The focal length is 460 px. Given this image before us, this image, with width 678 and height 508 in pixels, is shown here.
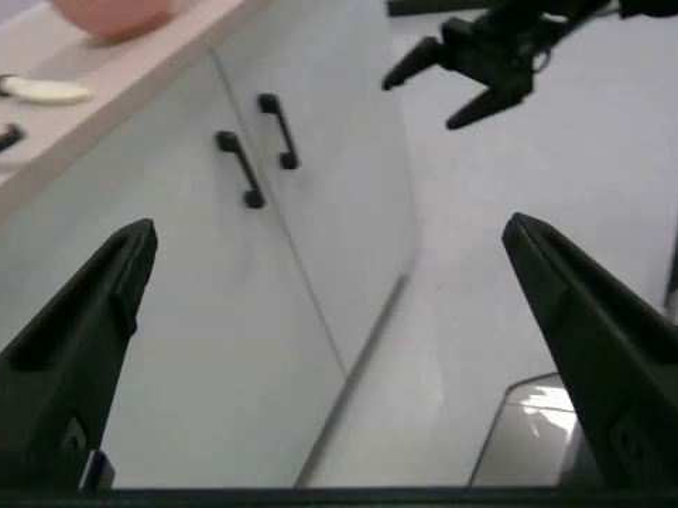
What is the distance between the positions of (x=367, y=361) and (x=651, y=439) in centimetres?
98.8

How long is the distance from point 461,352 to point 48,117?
896 millimetres

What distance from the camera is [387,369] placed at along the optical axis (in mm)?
1030

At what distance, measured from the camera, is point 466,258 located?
47.40 inches

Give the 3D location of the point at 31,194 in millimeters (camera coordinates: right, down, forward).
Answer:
(-226, -44, 318)

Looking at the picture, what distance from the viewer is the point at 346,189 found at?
2.496 feet

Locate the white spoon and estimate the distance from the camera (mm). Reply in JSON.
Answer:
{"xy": [41, 92], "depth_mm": 395}

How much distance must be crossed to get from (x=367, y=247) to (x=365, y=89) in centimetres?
27.8

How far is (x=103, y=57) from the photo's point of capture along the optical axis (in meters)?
0.456

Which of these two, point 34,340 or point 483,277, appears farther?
point 483,277

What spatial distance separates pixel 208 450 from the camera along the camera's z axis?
553mm

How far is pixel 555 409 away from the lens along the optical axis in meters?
0.640

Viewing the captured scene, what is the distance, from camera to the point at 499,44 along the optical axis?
47.8cm

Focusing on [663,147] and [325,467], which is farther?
[663,147]

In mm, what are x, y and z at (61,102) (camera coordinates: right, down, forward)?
(-245, -134, 384)

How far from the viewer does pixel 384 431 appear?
3.074 ft

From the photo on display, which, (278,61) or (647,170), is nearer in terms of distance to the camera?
(278,61)

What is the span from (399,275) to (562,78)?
1.167 m

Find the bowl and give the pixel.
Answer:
(117,14)
